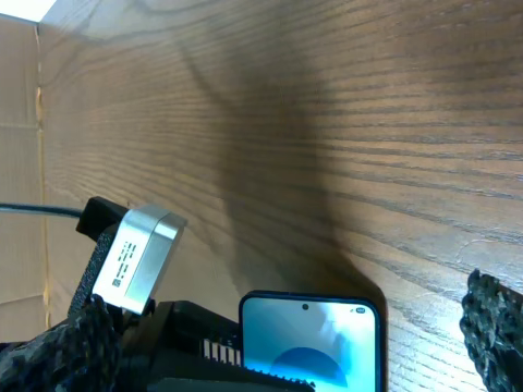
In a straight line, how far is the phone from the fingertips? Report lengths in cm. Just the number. 9.7
